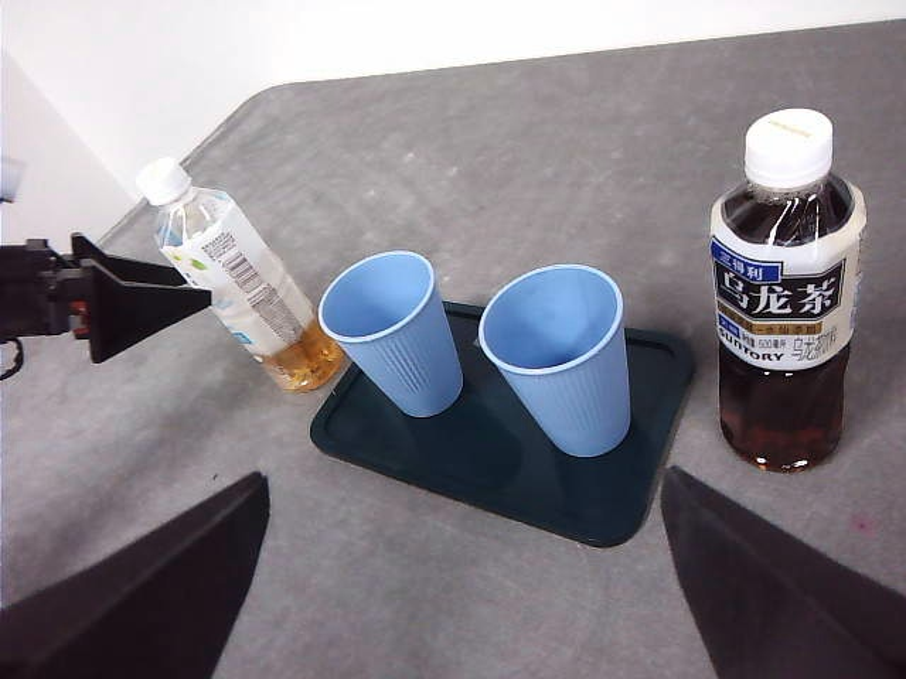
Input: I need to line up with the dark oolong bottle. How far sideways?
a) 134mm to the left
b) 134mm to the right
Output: b
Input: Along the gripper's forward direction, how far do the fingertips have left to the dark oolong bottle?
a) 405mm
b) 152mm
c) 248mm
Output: b
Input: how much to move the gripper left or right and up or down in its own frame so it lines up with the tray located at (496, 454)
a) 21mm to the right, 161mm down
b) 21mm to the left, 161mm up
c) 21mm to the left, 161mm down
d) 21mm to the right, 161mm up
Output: a
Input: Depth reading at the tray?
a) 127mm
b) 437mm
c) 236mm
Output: b
